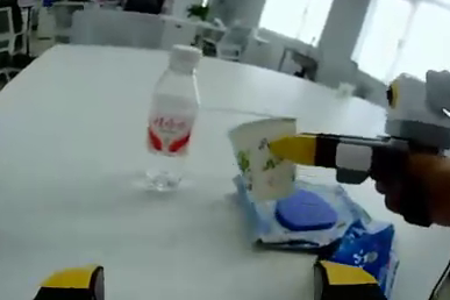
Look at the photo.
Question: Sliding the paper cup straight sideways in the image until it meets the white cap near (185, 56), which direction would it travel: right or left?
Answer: left

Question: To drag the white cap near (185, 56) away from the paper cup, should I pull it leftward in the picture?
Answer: yes

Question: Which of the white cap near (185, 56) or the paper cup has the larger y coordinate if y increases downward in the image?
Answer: the paper cup

